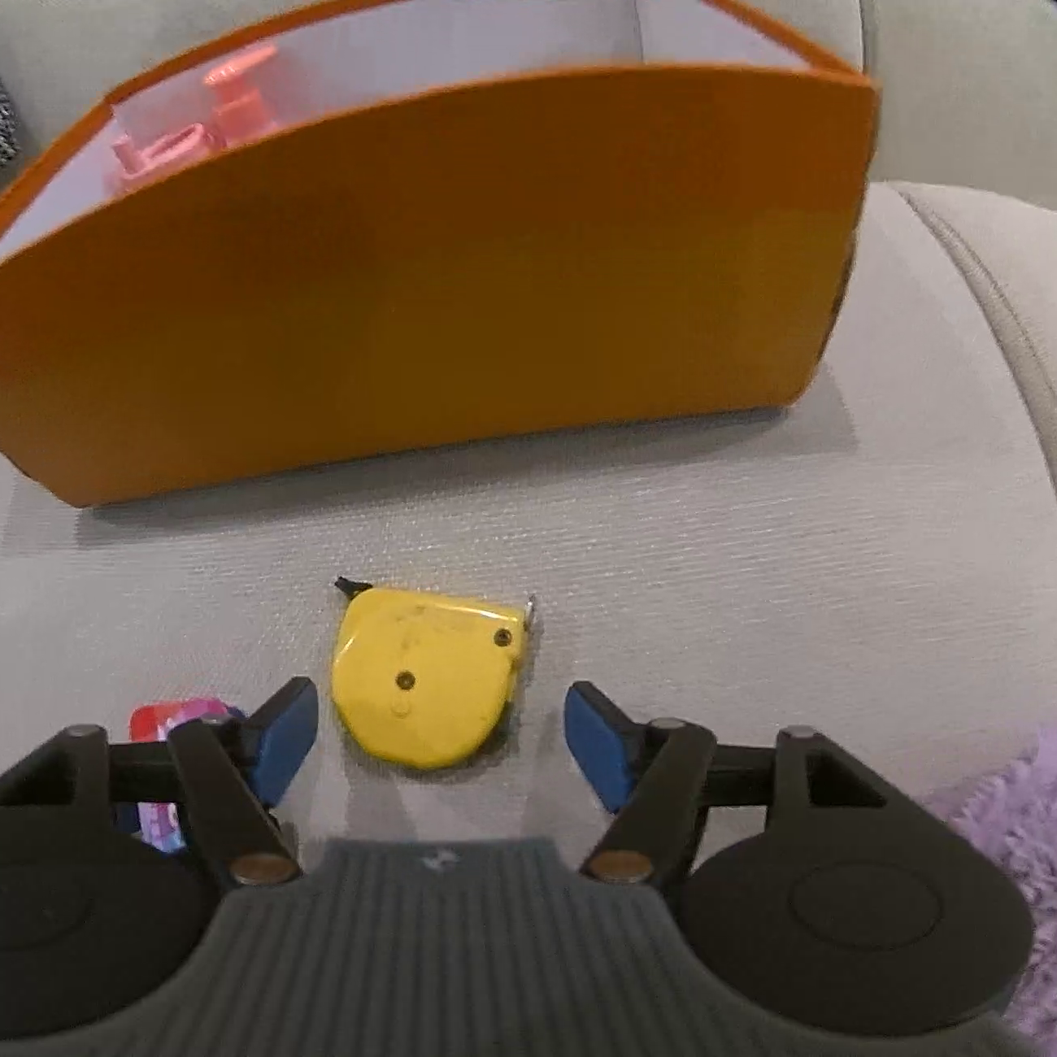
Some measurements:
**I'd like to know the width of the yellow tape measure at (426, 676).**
1.8 inches

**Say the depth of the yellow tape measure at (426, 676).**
5.7 inches

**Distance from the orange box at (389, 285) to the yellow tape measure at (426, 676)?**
3.6 inches

